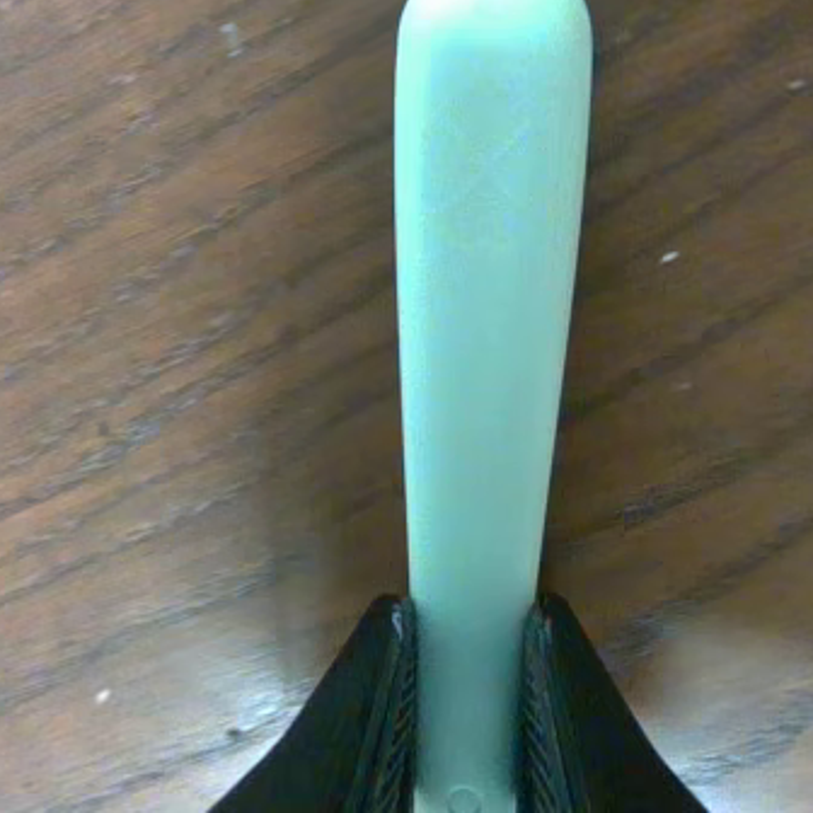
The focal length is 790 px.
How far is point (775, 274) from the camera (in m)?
0.09
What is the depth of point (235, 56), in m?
0.10
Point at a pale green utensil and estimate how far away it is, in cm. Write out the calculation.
Location: (494, 78)
Edges: (403, 374), (560, 383)
Span in the image = √((560 − 403)² + (383 − 374)²) = 157 px
Physical span ≈ 1.8 cm
Distance = focal length × physical span / span in the image = 790 × 1.8 / 157 = 9.1 cm
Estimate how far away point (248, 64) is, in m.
0.10
